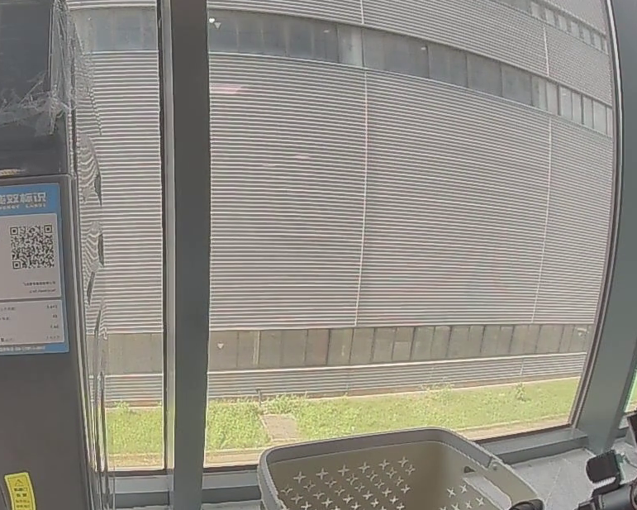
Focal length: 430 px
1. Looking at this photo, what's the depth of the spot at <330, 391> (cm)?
109
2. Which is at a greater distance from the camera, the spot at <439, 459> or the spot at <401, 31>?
spot at <401, 31>
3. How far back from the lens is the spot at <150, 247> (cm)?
84
